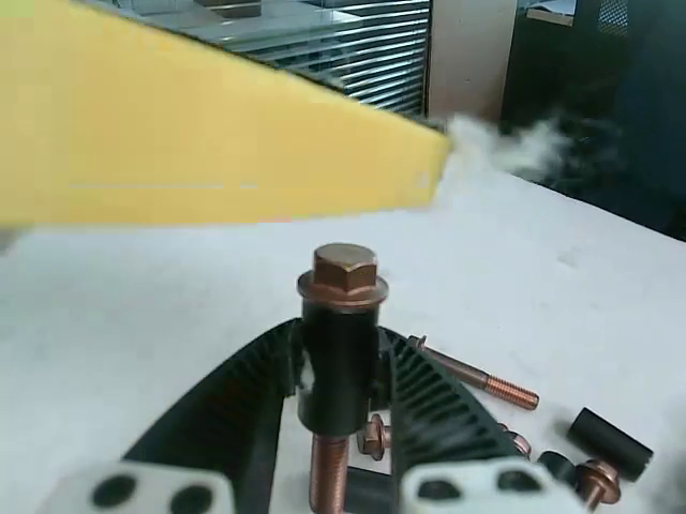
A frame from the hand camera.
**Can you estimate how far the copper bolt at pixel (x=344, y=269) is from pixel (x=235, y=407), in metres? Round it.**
0.04 metres

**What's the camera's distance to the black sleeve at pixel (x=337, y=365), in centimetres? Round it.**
12 centimetres

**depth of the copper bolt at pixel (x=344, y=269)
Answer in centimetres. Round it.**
11 centimetres

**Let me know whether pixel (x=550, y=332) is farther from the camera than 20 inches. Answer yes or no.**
No

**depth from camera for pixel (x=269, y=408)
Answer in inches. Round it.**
4 inches

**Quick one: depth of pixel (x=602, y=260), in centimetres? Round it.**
37 centimetres

